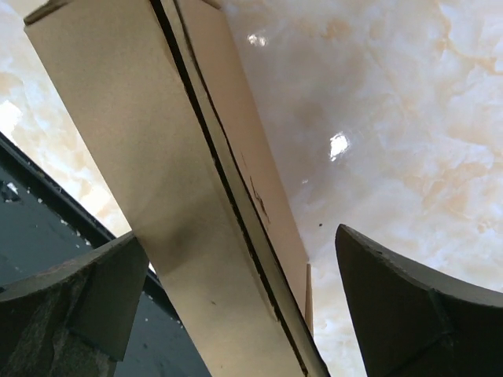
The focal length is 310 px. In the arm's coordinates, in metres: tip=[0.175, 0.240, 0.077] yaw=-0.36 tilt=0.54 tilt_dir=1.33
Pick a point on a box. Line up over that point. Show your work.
Box: pixel (147, 75)
Going straight down, the gripper lands at: (243, 232)
Gap right in the picture: about -0.028 m
Gap up in the picture: about 0.071 m
Picture right, in the arm's axes = (cos(yaw), sin(yaw)) = (cos(-0.36), sin(-0.36)) = (0.936, -0.352)
Picture up, in the arm's axes = (-sin(yaw), cos(yaw)) = (0.352, 0.936)
Move = gap right * picture right + gap up * picture up = -0.028 * (0.936, -0.352) + 0.071 * (0.352, 0.936) = (-0.001, 0.076) m
Target = tip + move = (0.175, 0.240) + (-0.001, 0.076) = (0.174, 0.316) m
Length of the move = sqrt((-0.001)^2 + 0.076^2) = 0.076 m
Lined up before moving (within 0.02 m)? 0.076 >= 0.02, so no
